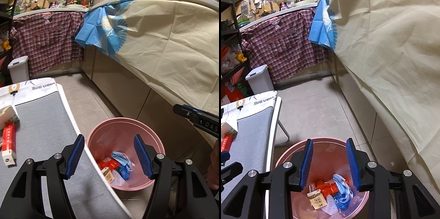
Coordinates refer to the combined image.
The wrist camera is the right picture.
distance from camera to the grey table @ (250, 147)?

28.9 cm.

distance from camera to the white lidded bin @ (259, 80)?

93.2 cm.

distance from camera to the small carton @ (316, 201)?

34.9 cm.

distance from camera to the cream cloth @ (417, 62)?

10.1 cm.

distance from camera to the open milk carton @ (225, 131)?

30.9 cm.

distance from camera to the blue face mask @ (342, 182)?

39.5 cm.

